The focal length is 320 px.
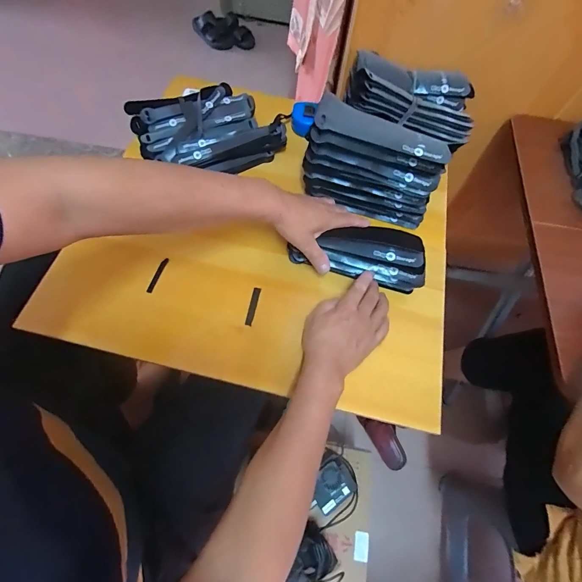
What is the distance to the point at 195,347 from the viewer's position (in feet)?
1.48

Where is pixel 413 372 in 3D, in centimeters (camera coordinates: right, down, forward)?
(17.7, 11.9, 46.1)

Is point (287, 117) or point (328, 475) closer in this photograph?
point (328, 475)

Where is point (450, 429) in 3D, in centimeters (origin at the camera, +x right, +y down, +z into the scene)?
(45.0, 39.1, 90.3)

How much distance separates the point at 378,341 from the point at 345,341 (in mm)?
59

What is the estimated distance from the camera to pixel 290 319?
471mm

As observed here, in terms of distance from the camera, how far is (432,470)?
2.773 ft

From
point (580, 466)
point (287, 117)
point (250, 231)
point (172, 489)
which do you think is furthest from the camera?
point (287, 117)

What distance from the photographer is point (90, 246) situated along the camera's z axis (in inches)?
19.58

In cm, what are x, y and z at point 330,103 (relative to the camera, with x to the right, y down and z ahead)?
(5.8, -27.2, 46.4)

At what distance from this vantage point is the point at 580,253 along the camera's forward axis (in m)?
0.52

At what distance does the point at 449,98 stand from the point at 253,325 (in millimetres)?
533

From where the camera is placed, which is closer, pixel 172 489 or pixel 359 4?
pixel 172 489

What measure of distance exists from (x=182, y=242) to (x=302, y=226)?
206 millimetres

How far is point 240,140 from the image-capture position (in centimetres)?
55.3

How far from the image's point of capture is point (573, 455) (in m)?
0.34

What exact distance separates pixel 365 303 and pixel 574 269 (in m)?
0.35

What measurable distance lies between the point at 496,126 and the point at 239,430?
2.627 feet

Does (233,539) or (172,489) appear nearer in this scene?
(233,539)

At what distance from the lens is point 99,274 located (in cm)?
47.9

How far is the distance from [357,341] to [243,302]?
0.18m

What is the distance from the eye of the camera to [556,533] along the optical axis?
0.43 meters

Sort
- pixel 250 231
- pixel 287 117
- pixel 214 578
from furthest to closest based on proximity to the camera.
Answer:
pixel 287 117 > pixel 250 231 > pixel 214 578
